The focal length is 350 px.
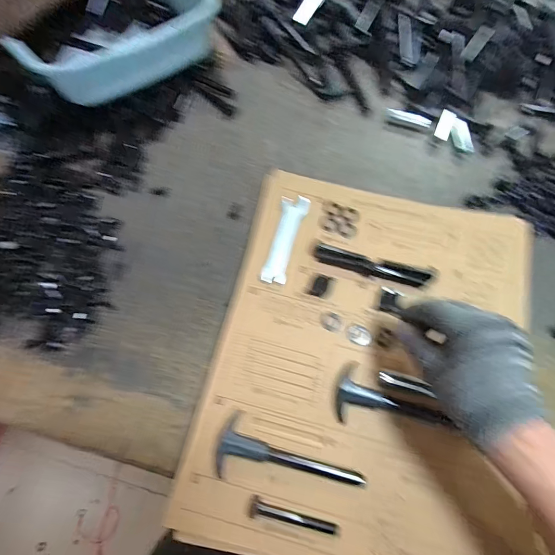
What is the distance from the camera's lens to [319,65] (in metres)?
0.515

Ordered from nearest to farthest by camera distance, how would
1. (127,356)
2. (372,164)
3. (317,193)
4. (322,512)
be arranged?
1. (322,512)
2. (127,356)
3. (317,193)
4. (372,164)

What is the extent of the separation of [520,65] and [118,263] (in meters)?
0.611

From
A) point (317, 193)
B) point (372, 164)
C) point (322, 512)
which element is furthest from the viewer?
point (372, 164)

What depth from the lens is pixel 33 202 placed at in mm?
410

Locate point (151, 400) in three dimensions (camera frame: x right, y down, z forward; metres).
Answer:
(-0.126, 0.124, 0.352)

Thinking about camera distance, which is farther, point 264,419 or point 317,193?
point 317,193

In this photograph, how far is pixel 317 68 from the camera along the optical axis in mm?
514

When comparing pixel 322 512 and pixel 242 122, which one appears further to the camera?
pixel 242 122

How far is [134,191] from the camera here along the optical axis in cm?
44.3

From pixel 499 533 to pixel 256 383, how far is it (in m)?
0.234

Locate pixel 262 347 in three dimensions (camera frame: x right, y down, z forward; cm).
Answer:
(-1.6, 7.1, 35.7)

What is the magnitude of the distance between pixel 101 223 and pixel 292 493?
35.9cm

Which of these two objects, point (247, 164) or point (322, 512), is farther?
point (247, 164)

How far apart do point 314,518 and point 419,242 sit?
297 mm

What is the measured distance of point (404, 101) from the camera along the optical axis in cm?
49.8

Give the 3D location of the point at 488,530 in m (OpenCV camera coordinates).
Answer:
(0.177, 0.212, 0.293)

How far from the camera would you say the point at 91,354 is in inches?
14.49

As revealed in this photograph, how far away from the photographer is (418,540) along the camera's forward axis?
297mm

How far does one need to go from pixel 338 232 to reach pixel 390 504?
0.272 m

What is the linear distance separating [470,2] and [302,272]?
1.671 ft

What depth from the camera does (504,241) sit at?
396 millimetres

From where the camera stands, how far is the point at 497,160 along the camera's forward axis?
0.459 metres
